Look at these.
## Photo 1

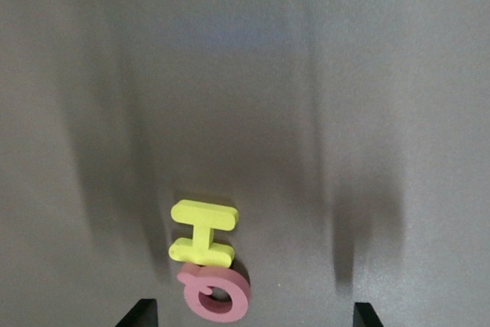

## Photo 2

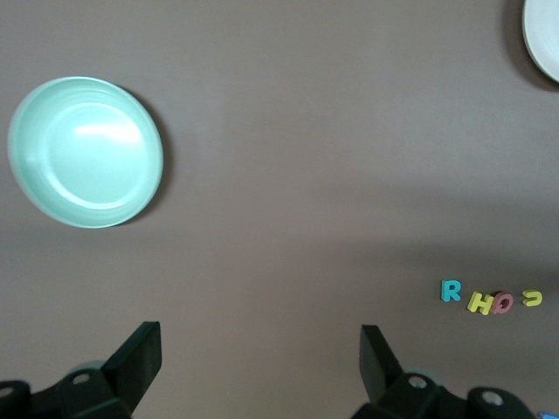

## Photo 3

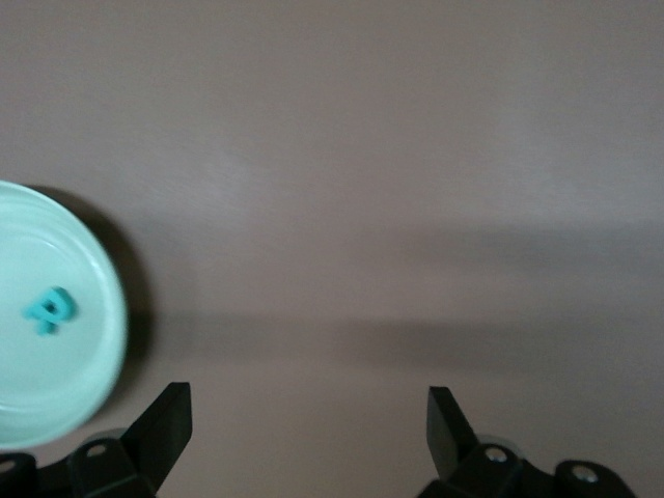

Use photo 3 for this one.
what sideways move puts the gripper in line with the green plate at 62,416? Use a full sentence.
To line the gripper up with the green plate at 62,416, it needs to move 19.8 centimetres to the left.
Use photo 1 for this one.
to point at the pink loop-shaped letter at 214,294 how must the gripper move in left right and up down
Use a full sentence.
Getting the TCP in line with the pink loop-shaped letter at 214,294 takes 2.1 centimetres to the left and 1.0 centimetres up.
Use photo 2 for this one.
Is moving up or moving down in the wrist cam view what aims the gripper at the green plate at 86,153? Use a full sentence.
To line up on the green plate at 86,153, the camera view shows the gripper should go up.
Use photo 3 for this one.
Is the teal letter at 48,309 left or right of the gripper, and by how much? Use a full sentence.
Measured sideways from the fingers, the position of the teal letter at 48,309 is 20.7 centimetres to the left.
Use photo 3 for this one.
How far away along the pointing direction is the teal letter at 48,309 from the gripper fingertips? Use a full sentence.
The fingertips would come level with the teal letter at 48,309 after a forward move of 13.8 centimetres.
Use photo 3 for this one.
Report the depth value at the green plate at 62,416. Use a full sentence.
The z-distance from the camera to the green plate at 62,416 is 30.4 centimetres.
